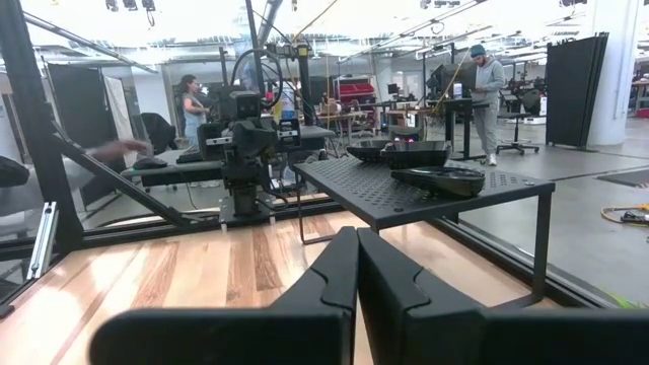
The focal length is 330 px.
How far ahead along the tool axis is the black perforated stand at <388, 203> from the TCP?
[1] 9.4 inches
[2] 2.5 inches
[3] 18.2 inches
[4] 4.8 inches
1
Under 30 inches from my fingertips to the glossy black roundish dish at <424, 153>?
[1] No
[2] Yes
2
Determine the left-right offset of the black perforated stand at <388, 203> from the fingertips.
[1] left: 2.3 inches
[2] right: 2.3 inches
2
